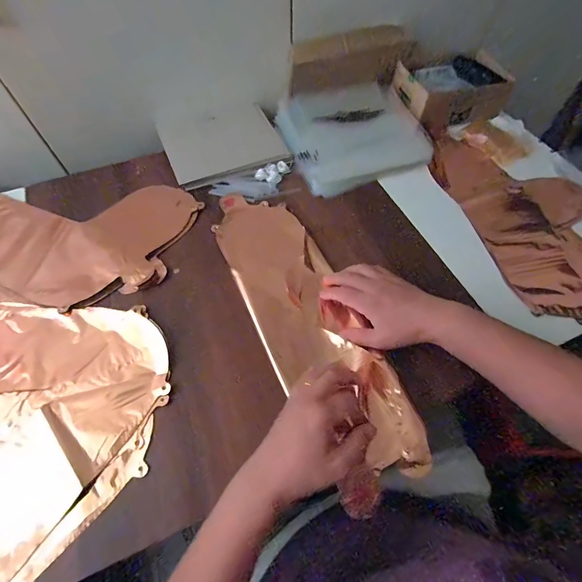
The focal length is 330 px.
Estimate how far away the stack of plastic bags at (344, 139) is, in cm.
59.3
